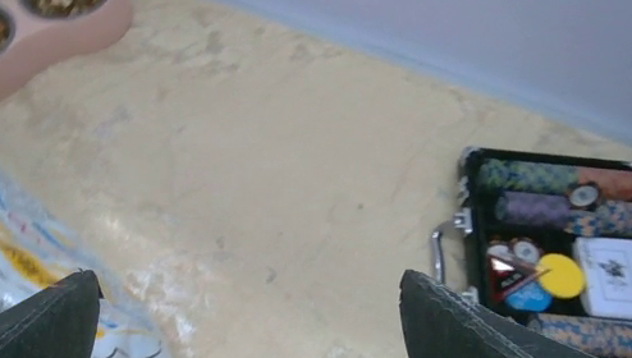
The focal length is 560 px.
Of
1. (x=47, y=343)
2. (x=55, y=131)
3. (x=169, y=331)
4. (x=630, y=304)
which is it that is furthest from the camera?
(x=55, y=131)

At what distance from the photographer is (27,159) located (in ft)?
2.16

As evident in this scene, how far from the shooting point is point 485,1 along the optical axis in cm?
72.0

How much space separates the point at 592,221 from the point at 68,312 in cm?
63.7

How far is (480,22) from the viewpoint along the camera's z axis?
74.0cm

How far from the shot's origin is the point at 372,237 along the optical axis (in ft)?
2.13

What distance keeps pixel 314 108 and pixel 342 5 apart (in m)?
0.16

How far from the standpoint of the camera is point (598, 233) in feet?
2.12

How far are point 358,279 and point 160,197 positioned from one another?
0.25 meters

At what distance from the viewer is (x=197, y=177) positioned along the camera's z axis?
2.198ft

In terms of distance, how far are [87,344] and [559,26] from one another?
708 millimetres

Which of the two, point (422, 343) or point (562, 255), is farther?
point (562, 255)

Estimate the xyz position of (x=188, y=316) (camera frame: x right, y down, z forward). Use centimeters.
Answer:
(-13.6, 14.6, 57.1)

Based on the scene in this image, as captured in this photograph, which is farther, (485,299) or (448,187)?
(448,187)

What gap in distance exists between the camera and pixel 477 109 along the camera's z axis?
30.43 inches

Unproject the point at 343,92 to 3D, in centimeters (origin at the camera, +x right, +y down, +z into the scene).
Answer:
(3.4, -11.5, 76.8)

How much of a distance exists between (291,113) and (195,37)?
194 mm

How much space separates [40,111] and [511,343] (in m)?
0.73

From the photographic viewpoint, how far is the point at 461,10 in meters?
0.74

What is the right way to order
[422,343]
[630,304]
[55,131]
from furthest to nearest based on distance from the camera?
[55,131] → [630,304] → [422,343]

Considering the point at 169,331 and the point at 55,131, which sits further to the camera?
the point at 55,131

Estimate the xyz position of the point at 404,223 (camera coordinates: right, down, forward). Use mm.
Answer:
(101, 52, 663)

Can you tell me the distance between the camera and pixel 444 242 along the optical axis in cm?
65.1
